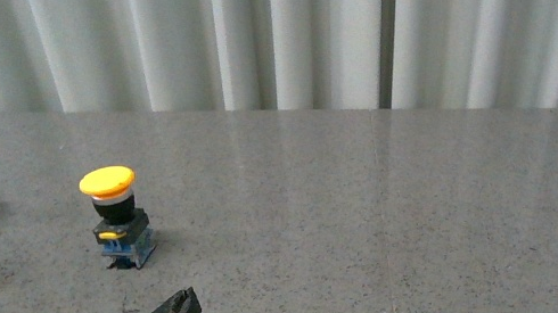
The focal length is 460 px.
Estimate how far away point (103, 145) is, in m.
0.587
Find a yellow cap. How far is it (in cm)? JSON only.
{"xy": [105, 182], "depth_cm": 33.5}
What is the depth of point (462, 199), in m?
0.456
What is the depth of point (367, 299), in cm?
33.3
